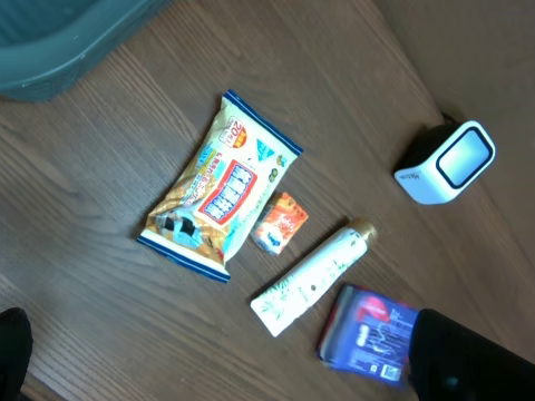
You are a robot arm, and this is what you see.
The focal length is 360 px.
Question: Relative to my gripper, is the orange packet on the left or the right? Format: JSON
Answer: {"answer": "right"}

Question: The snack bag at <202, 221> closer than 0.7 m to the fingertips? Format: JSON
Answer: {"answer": true}

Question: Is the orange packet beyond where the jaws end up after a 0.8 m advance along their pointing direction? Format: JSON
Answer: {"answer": false}

